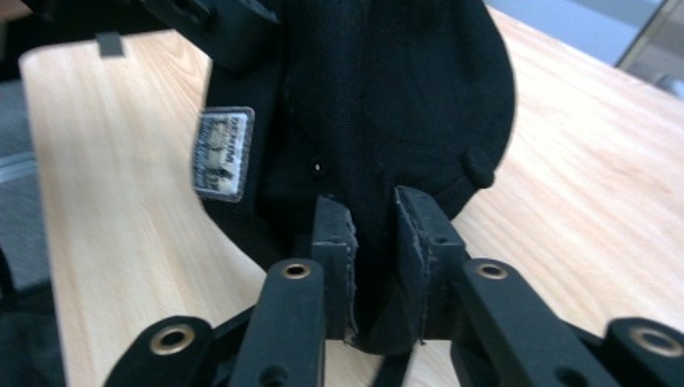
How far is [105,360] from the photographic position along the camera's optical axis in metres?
0.16

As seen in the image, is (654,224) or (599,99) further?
(599,99)

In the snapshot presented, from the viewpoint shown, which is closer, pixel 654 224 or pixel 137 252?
pixel 137 252

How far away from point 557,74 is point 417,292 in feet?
1.43

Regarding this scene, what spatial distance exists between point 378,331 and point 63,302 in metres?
0.17

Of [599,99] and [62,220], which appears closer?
[62,220]

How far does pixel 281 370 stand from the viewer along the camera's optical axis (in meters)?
0.05

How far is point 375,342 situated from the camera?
10.8cm

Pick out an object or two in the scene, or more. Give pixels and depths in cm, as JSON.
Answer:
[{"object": "small white label", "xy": [223, 152], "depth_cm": 10.8}, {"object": "cap", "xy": [387, 97], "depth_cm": 11.1}]

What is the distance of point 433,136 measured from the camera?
0.12 metres

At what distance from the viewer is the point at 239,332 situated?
6.3cm

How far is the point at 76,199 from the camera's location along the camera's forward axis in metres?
0.22

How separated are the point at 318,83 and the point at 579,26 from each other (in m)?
1.42

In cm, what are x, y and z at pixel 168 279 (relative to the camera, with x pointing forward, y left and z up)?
(18.9, 9.4, -4.7)

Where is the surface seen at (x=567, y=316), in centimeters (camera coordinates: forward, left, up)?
(19.6, -12.7, -7.0)

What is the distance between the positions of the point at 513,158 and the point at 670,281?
127 millimetres

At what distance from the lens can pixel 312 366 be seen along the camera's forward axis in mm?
48

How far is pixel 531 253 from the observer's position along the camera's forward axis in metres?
0.22
